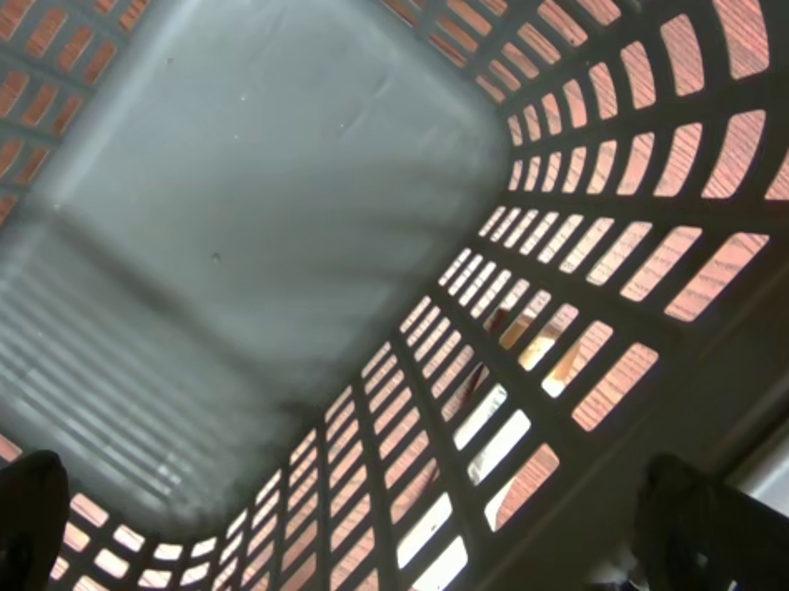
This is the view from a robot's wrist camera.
Is the grey basket at x=643, y=308 on the gripper's line, within 4 centimetres?
no
